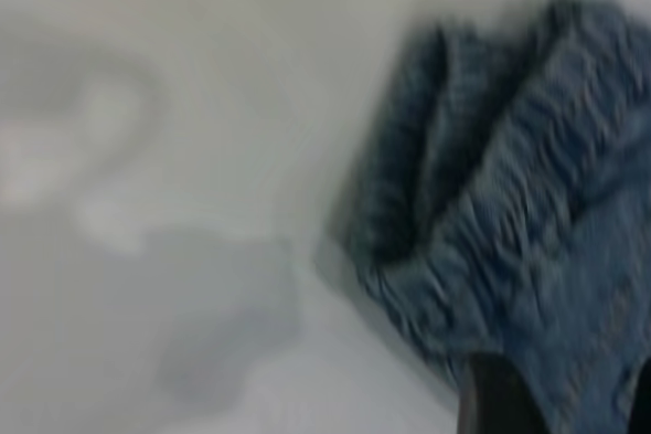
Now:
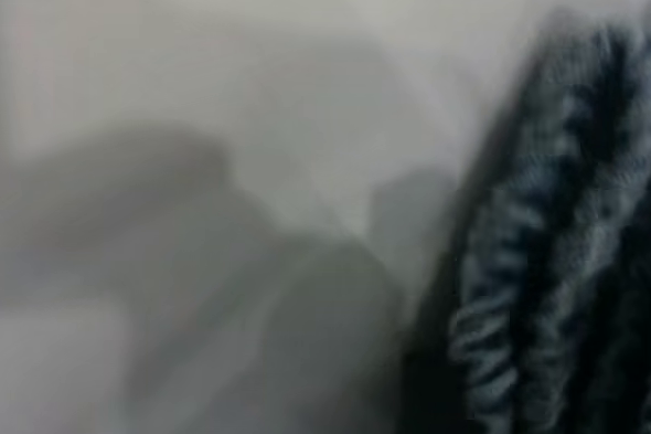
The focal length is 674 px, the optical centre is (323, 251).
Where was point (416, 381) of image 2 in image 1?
on the gripper
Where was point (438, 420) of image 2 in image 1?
on the gripper
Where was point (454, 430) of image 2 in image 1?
on the gripper
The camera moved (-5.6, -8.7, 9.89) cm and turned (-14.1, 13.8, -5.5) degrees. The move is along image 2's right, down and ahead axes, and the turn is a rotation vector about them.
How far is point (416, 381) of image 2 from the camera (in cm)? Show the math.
In image 1: it moves with the camera, so can't triangulate
Estimated depth: about 11.3 cm
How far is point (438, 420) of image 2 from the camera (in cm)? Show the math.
In image 1: it moves with the camera, so can't triangulate
Estimated depth: about 10.1 cm
